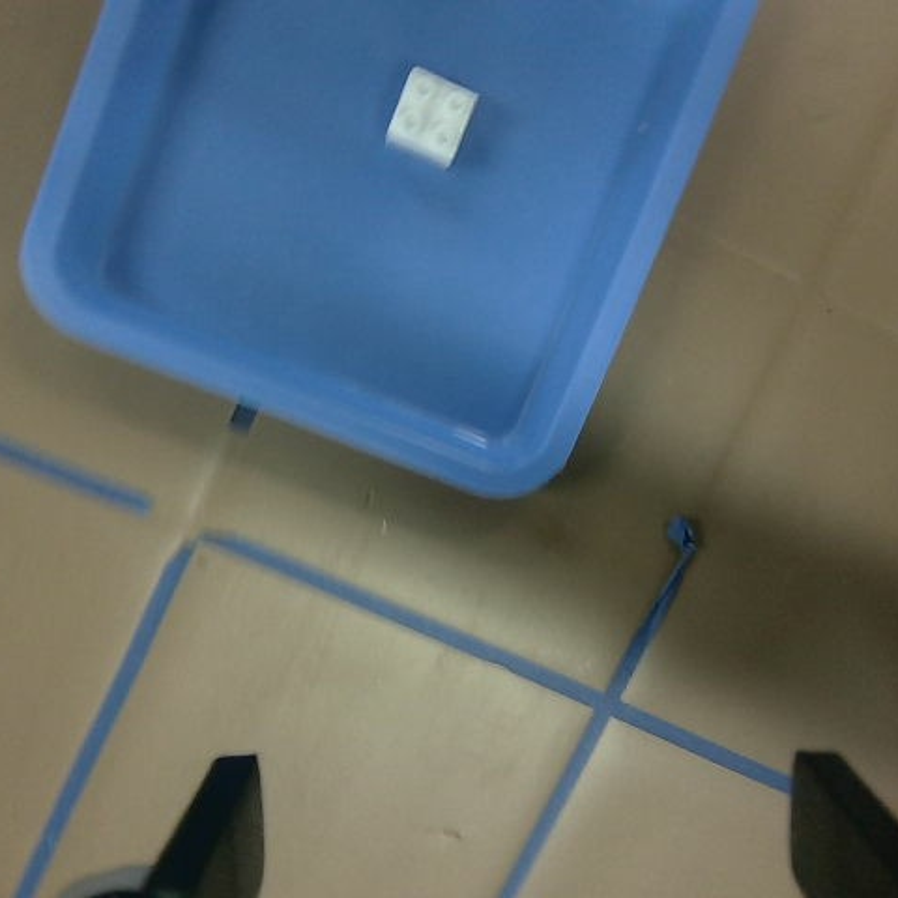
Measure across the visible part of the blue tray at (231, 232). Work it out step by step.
Actual span ≈ 26.7 cm
Opposite edges: (91, 46), (651, 260)
Span in pixels = √((651 - 91)² + (260 - 46)²) = 599 px
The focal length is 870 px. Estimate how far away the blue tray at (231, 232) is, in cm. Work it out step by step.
Depth = focal length · actual span / span in pixels = 870 · 26.7 / 599 = 38.8 cm
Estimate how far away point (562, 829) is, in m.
0.487
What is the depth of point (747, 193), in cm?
44.4
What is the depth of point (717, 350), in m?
0.454
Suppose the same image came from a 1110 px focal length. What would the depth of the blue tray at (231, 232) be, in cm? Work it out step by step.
Depth = focal length · actual span / span in pixels = 1110 · 26.7 / 599 = 49.5 cm
